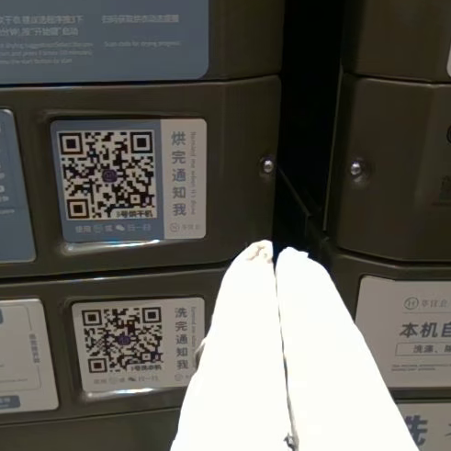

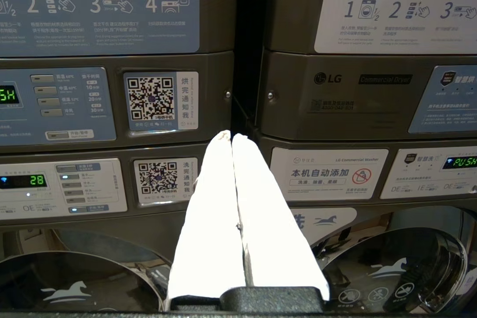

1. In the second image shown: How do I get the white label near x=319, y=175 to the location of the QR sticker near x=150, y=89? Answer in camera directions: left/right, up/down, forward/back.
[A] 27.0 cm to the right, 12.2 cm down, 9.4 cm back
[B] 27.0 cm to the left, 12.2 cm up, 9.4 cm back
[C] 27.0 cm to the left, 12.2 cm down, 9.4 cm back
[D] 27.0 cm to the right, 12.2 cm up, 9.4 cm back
[B]
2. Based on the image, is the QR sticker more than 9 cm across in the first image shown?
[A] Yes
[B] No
[B]
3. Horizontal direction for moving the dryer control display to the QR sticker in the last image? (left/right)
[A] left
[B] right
[B]
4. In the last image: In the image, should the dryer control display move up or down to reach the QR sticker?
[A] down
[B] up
[B]
